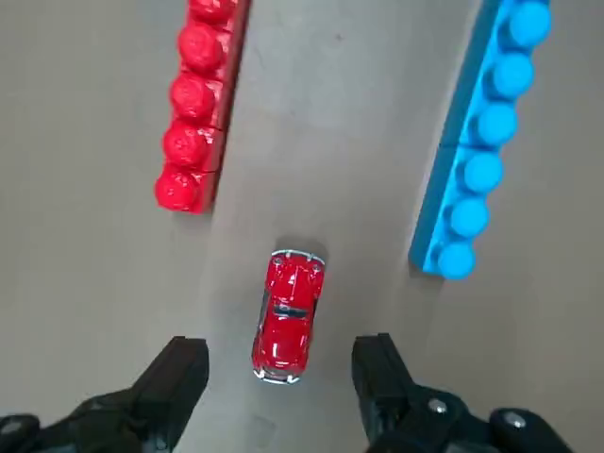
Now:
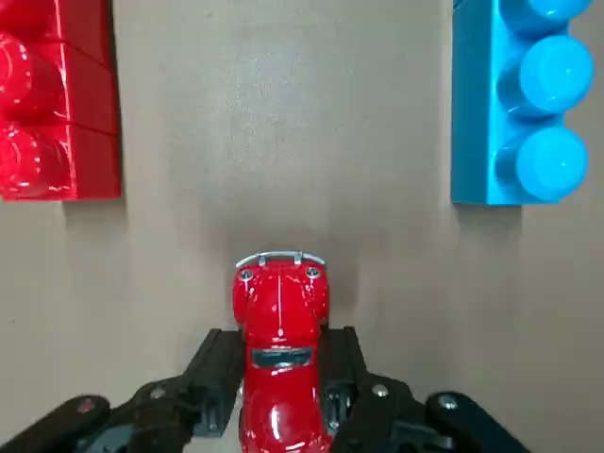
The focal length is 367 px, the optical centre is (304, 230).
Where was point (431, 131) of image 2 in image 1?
[406, 215]
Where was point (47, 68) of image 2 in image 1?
[203, 144]
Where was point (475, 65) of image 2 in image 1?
[436, 191]
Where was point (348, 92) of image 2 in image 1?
[363, 180]
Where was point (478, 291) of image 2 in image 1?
[409, 314]
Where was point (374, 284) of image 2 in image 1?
[349, 296]
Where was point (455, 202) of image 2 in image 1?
[409, 259]
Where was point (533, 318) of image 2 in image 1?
[437, 337]
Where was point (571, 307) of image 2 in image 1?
[461, 336]
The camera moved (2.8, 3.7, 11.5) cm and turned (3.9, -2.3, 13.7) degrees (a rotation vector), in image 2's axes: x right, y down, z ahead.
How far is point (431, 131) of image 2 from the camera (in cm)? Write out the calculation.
In image 1: (406, 215)
Lens distortion: small
Corrected for the turn = (406, 215) rotated by (-3.9, 2.3, -13.7) degrees = (418, 214)
Disparity in y = 214 - 131 = 83 px
Pixels from centre = 214 - 230 = -16 px
Depth = (focal length * move down - pixels from centre * move ahead) / disparity = (367 * 3.7 - (-16) * 11.5) / 83 = (1357.9 - (-184)) / 83 = 1541.9 / 83 = 18.6 cm
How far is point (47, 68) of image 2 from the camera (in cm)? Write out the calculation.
In image 1: (203, 144)
Lens distortion: small
Corrected for the turn = (203, 144) rotated by (-3.9, 2.3, -13.7) degrees = (205, 194)
Disparity in x = 205 - 47 = 158 px
Pixels from centre = 205 - 304 = -99 px
Depth = (focal length * move right - pixels from centre * move ahead) / disparity = (367 * 2.8 - (-99) * 11.5) / 158 = (1027.6 - (-1138.5)) / 158 = 2166.1 / 158 = 13.7 cm
